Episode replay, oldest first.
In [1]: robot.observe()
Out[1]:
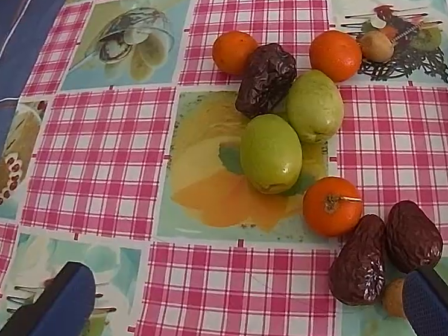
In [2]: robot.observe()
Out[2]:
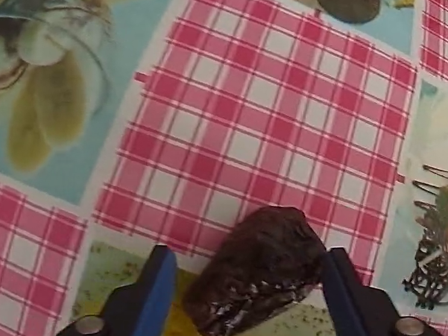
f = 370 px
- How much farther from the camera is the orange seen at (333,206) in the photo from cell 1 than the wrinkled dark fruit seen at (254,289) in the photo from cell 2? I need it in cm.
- 8.9 centimeters.
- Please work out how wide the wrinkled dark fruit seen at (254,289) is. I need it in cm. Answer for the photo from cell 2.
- Approximately 3.3 centimeters.
